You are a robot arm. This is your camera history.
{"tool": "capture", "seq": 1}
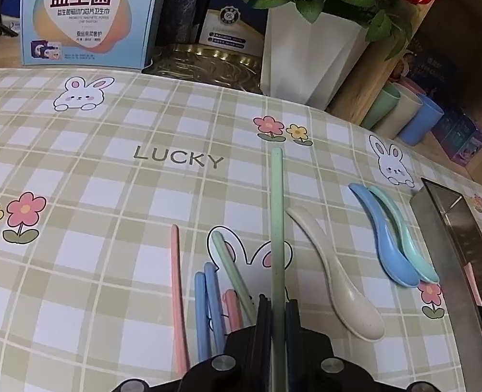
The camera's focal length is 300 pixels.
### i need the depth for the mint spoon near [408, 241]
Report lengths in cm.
28.4 cm

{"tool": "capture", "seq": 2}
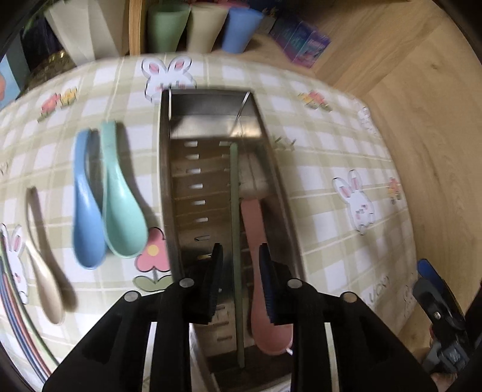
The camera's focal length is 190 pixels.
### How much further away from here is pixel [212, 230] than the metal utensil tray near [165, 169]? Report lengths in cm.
3.7 cm

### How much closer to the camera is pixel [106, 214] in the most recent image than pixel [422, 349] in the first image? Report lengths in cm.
8.5 cm

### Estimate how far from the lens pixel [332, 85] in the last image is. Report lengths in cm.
34.0 cm

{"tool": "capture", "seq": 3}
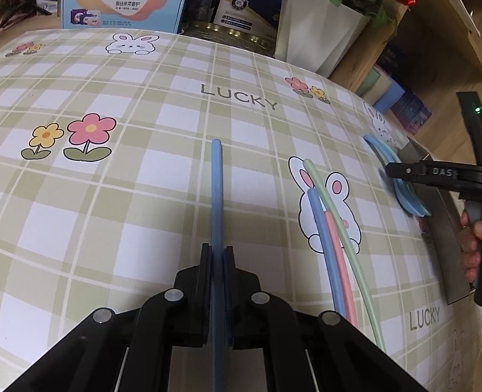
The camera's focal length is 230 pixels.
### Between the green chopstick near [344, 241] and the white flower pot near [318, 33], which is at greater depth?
the white flower pot

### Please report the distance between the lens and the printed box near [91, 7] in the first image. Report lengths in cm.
37.1 cm

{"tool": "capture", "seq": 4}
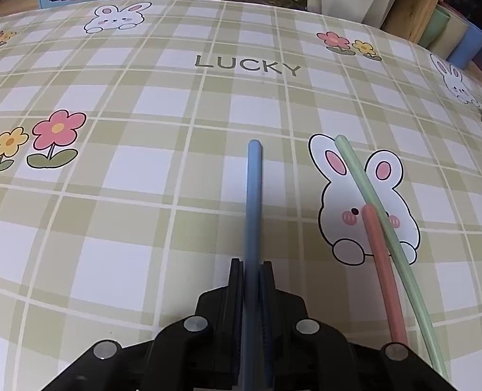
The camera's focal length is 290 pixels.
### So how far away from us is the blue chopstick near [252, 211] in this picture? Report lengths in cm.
14.9 cm

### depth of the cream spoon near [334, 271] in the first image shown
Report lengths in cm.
24.9 cm

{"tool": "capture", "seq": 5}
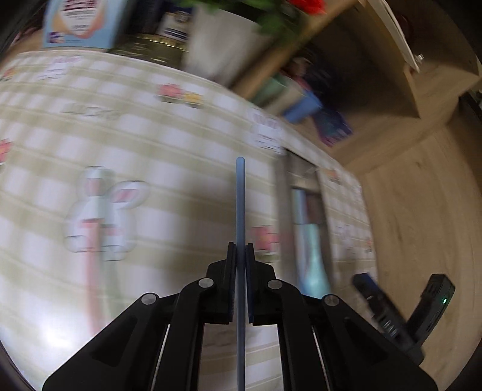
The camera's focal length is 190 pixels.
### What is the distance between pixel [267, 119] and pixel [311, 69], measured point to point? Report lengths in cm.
36.5 cm

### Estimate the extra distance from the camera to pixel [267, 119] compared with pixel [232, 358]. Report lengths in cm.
20.5 cm

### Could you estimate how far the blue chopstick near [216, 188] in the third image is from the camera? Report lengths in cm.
15.7 cm

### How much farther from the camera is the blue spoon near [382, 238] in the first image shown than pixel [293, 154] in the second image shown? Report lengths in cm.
5.8 cm

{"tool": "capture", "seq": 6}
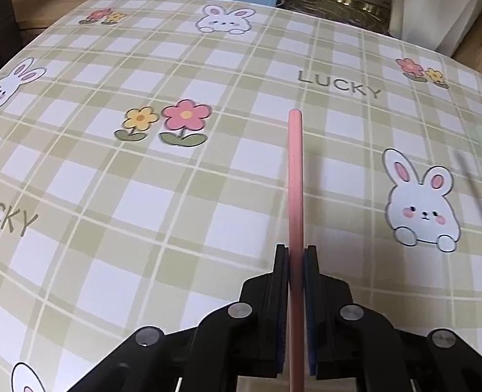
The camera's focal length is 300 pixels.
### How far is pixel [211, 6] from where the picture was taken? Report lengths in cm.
37.6 cm

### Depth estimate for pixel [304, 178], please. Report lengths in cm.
21.4 cm

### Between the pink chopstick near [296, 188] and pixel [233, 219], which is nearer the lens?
the pink chopstick near [296, 188]

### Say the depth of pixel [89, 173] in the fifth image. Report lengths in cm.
15.1 cm

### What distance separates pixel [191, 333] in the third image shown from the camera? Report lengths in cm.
6.4 cm

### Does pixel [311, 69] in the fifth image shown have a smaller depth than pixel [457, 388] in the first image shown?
no

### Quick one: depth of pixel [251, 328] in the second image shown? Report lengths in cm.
13.3 cm

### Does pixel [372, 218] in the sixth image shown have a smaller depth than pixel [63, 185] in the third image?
no

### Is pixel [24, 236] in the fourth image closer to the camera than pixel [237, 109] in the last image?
yes

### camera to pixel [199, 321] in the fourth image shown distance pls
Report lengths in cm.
7.9 cm

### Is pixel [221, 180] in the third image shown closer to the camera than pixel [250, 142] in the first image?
yes

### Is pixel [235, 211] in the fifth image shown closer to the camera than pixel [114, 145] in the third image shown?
no

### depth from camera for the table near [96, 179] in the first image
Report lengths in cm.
25.2 cm

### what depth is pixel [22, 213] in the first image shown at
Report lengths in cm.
20.7 cm

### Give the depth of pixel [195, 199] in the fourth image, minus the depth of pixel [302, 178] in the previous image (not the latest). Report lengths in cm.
-20.6 cm

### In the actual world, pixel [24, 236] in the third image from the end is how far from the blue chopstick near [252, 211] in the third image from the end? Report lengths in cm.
12.4 cm

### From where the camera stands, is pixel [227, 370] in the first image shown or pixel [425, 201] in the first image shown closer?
pixel [227, 370] in the first image shown

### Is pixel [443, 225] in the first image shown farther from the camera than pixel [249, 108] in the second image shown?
yes

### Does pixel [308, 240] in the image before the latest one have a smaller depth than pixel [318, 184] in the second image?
no

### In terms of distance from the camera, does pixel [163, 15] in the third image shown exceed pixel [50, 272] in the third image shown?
yes

